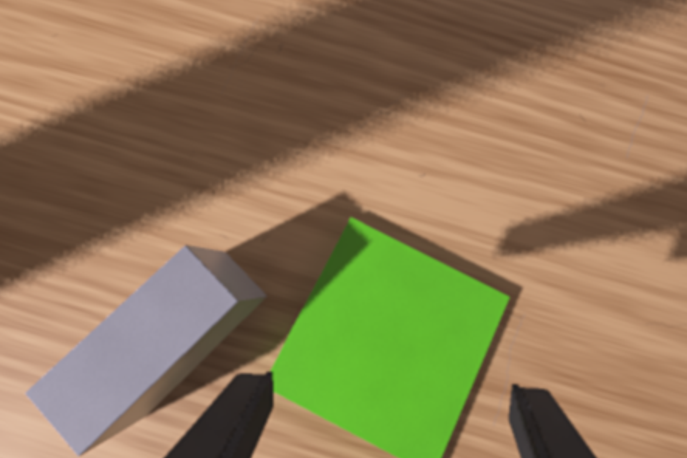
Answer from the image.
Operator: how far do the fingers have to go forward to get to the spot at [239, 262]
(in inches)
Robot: About 2.8 inches along the axis.
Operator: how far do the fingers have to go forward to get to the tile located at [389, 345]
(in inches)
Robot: About 2.3 inches along the axis.
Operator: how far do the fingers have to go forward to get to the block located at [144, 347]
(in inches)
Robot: About 1.0 inches along the axis.
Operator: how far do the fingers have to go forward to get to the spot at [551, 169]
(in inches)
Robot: About 3.7 inches along the axis.
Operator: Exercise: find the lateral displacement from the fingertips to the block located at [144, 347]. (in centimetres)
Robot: 7.8 centimetres left to line up with the block located at [144, 347].
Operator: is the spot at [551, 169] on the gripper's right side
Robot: Yes.
